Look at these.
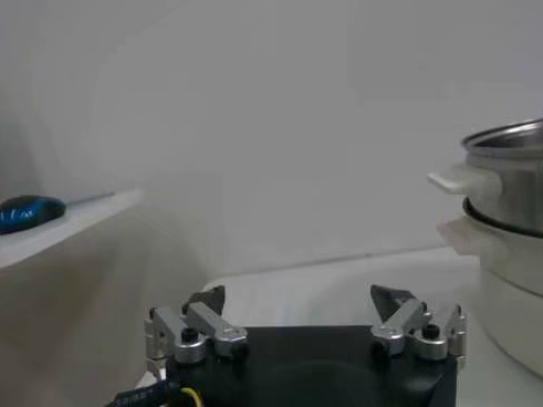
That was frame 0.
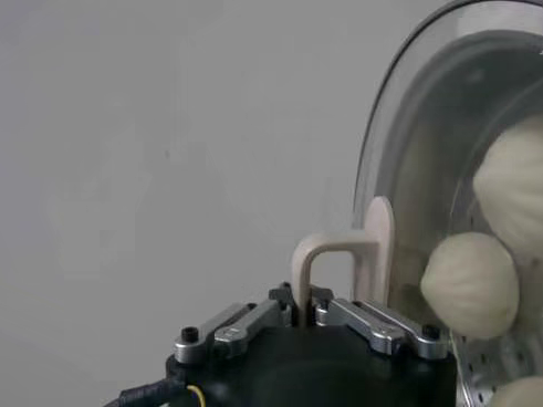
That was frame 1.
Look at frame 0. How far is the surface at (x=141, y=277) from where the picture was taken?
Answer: The photo places the surface at (x=141, y=277) at a depth of 77.7 centimetres.
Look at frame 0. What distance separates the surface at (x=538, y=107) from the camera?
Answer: The surface at (x=538, y=107) has a depth from the camera of 60.9 centimetres.
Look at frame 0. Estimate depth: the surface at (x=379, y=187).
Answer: Judging by eye, the surface at (x=379, y=187) is 67.4 centimetres from the camera.
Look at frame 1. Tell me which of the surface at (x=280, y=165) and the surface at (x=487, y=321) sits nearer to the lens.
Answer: Between the surface at (x=280, y=165) and the surface at (x=487, y=321), the one more in the foreground is the surface at (x=487, y=321).
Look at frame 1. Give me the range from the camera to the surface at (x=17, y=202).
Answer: The estimated depth of the surface at (x=17, y=202) from the camera is 52.2 centimetres.
